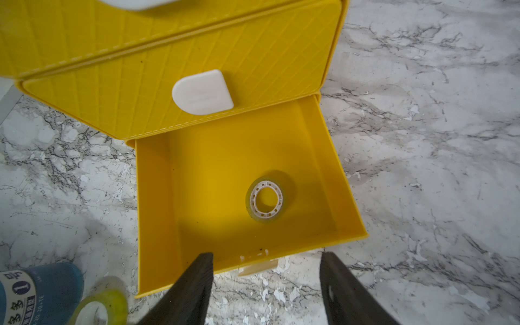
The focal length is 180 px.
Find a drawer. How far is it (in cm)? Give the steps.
Location: (269, 52)
Edge pixels: (67, 114), (333, 40)
Apparent size = √((333 − 67)² + (114 − 40)²) = 276 px
Actual size ≈ 18.2 cm
Distance from the camera = focal length × actual size ÷ apparent size = 180 × 18.2 ÷ 276 = 11.9 cm
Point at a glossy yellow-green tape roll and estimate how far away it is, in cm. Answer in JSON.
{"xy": [105, 306], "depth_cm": 18.2}
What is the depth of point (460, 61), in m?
0.242
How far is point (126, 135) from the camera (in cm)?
15.7
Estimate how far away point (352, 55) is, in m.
0.262
